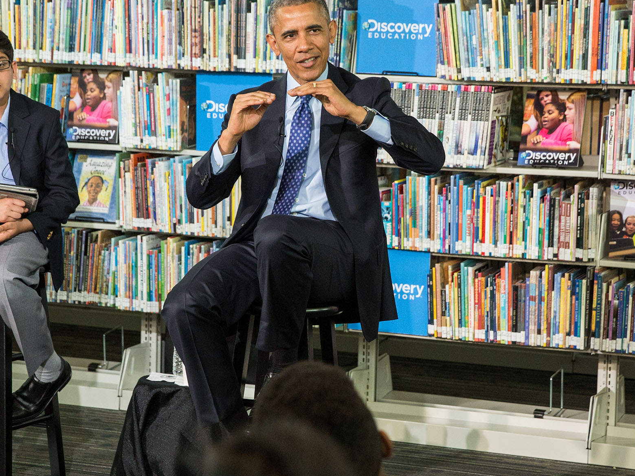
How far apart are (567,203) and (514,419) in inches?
34.2

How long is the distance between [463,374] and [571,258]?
1305mm

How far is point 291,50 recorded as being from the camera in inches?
135

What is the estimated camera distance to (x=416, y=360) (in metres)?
5.53

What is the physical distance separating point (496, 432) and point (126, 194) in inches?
72.4

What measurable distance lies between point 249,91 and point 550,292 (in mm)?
1471

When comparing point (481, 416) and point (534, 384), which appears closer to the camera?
point (481, 416)

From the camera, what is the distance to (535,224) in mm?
4191

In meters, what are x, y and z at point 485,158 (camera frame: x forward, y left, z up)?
(4.18, -0.64, 0.30)

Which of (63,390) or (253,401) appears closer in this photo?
(253,401)

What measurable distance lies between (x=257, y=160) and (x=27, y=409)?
112 cm

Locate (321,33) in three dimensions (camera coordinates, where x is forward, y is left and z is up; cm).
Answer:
(344, -1, 64)

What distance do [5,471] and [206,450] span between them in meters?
0.63

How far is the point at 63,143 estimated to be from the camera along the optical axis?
12.8 feet

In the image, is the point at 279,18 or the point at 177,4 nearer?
the point at 279,18

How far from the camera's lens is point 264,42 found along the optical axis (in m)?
4.45

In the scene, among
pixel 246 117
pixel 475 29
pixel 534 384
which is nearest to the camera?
pixel 246 117

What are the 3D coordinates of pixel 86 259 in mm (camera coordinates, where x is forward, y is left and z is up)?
(4812, 1004, -96)

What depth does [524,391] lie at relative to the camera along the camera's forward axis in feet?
16.4

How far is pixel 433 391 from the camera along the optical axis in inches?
196

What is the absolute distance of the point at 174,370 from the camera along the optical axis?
13.1 feet

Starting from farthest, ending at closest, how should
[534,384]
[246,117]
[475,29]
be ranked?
[534,384] > [475,29] > [246,117]

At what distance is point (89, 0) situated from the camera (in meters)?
4.66
